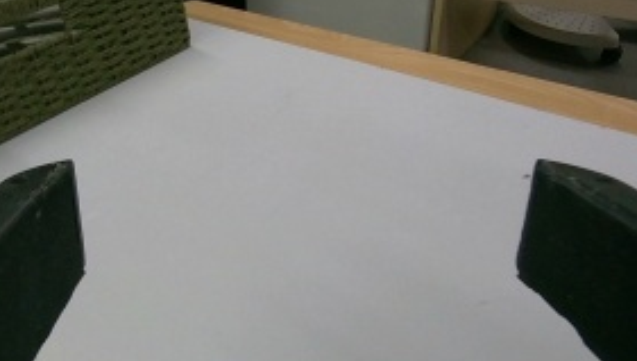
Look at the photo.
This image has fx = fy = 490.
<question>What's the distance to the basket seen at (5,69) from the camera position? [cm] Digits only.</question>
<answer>39.9</answer>
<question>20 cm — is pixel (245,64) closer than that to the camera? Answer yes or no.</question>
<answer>no</answer>
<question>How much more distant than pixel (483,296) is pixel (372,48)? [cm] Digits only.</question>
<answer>26.2</answer>
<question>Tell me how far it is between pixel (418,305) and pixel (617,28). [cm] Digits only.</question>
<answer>203.7</answer>
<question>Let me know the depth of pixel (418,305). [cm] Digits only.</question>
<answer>29.0</answer>
